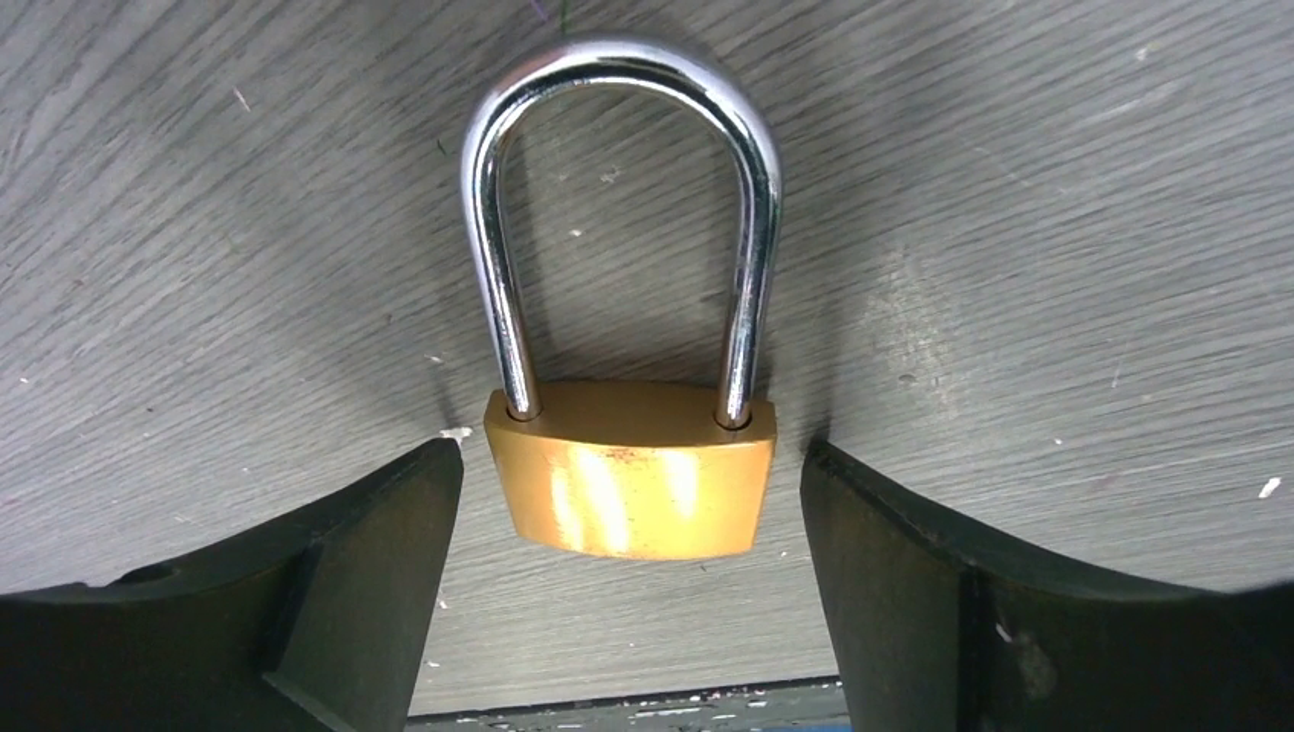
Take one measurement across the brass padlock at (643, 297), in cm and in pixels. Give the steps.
Real span ≈ 4.7 cm
Edge pixels: (482, 297), (766, 297)
Span in pixels = 766 - 482 = 284 px
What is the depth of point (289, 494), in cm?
18.0
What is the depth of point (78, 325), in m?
0.132
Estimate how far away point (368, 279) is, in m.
0.118
